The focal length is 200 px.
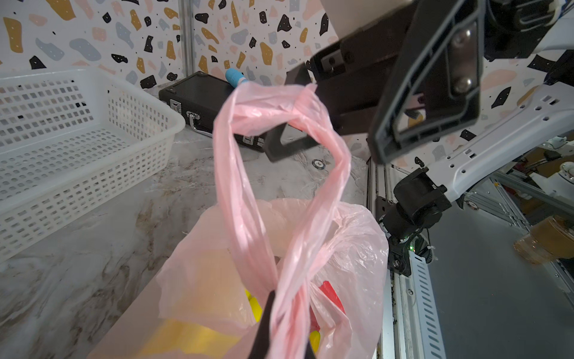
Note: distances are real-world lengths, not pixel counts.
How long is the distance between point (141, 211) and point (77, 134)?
0.235 metres

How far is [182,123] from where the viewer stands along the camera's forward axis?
36.3cm

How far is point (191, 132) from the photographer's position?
52.3cm

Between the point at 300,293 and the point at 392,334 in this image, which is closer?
the point at 300,293

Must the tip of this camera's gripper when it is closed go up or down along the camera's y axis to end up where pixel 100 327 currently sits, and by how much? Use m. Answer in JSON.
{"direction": "down", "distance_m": 0.103}

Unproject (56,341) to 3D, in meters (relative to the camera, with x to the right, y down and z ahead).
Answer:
(-0.248, 0.157, 0.218)

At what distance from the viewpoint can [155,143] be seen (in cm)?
33.4

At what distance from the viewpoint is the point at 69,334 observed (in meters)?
0.224

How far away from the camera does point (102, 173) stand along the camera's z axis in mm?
286

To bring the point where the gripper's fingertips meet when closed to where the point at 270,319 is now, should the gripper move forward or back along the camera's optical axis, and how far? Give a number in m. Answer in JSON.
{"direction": "back", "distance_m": 0.022}

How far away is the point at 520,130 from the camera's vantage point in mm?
302

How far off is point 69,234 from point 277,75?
0.636 m

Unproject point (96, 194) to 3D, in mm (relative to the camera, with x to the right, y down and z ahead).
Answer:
(-280, 9, 300)

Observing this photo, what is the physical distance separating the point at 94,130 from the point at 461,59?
59.7cm

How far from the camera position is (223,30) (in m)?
0.645

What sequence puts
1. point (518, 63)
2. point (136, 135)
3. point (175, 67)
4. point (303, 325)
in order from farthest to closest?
1. point (175, 67)
2. point (518, 63)
3. point (136, 135)
4. point (303, 325)

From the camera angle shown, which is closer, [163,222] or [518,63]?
[163,222]

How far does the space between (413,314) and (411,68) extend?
41.7 centimetres

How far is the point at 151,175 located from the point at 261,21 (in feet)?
1.733

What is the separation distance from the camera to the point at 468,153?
1.121ft

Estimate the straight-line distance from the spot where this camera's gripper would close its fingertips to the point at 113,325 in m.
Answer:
0.270

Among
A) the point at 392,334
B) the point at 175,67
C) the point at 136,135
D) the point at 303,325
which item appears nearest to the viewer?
the point at 303,325

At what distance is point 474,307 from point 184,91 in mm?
797

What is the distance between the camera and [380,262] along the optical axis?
23.4 centimetres

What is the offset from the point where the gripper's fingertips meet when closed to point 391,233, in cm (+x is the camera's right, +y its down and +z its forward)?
(23.8, 4.6, 34.8)

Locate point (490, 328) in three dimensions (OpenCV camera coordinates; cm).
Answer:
(39.4, 25.1, 38.1)

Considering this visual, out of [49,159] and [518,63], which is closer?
[49,159]
